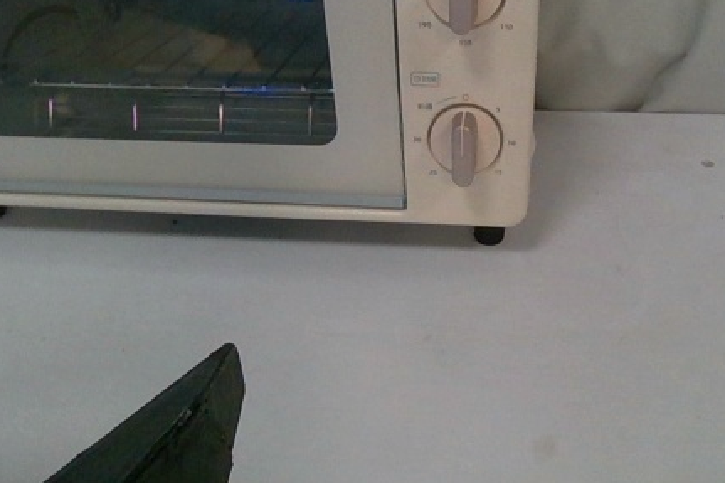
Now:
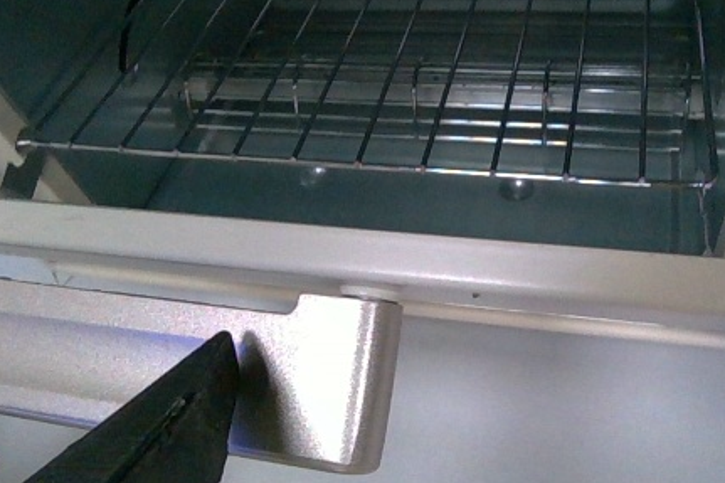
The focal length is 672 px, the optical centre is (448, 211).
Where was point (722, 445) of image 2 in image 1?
[399, 280]
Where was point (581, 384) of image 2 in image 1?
[313, 254]
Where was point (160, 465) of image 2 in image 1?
on the gripper
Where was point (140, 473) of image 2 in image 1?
on the gripper
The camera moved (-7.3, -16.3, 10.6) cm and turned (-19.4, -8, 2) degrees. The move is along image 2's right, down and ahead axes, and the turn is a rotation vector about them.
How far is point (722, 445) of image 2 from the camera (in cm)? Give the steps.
Match in image 1: (399, 280)
Lens distortion: small
Without the rotation = (399, 280) rotated by (19.4, 8, -2) degrees = (492, 49)
Shift in y = 49 - 445 = -396 px
Pixels from centre = 49 - 211 = -162 px
Depth = (focal length * move down - pixels from centre * move ahead) / shift = (672 * (-16.3) - (-162) * 10.6) / (-396) = (-10953.6 - (-1717.2)) / (-396) = -9236.4 / (-396) = 23.3 cm
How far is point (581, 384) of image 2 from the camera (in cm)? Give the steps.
Match in image 1: (313, 254)
Lens distortion: small
Without the rotation = (313, 254) rotated by (19.4, 8, -2) degrees = (404, 26)
Shift in y = 26 - 384 = -358 px
Pixels from centre = 26 - 211 = -185 px
Depth = (focal length * move down - pixels from centre * move ahead) / shift = (672 * (-16.3) - (-185) * 10.6) / (-358) = (-10953.6 - (-1961)) / (-358) = -8992.6 / (-358) = 25.1 cm
